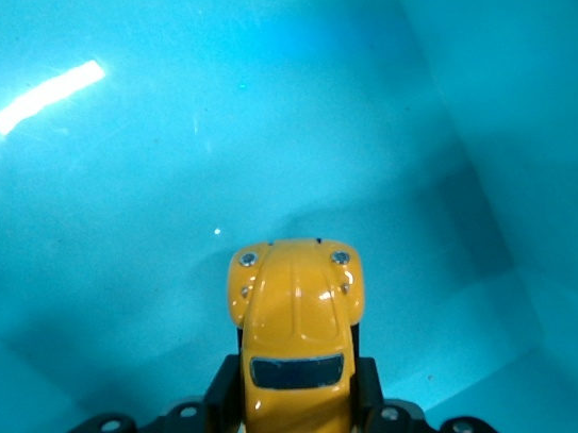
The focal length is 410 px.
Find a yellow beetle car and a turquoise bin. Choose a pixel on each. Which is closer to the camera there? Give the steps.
Yellow beetle car: at (295, 289), depth ~ 13.4 cm
Turquoise bin: at (460, 127), depth ~ 17.2 cm
Compare the depths: 13.4 < 17.2
Closer: yellow beetle car
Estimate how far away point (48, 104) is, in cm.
15.0
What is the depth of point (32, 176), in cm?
15.8
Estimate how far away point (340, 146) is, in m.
0.17
